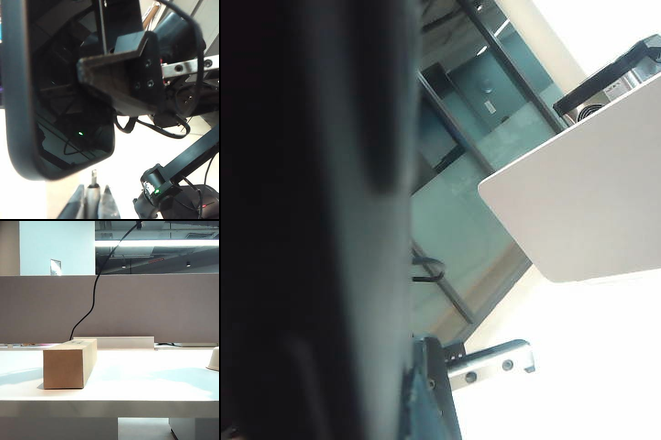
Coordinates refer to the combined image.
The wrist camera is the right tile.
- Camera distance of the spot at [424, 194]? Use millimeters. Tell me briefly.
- Relative to the camera, the spot at [424, 194] sits at a depth of 3361mm.
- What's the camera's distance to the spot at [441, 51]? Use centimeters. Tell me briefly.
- From the lens, the spot at [441, 51] is about 348.5cm away.
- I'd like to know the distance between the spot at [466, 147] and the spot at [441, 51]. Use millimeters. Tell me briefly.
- The distance from the spot at [466, 147] to the spot at [441, 51] is 822mm.
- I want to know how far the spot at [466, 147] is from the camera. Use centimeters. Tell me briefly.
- The z-distance from the camera to the spot at [466, 147] is 348.0cm.
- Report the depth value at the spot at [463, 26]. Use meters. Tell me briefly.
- In this image, the depth of the spot at [463, 26] is roughly 3.557m.
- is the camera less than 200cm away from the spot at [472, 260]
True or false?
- false
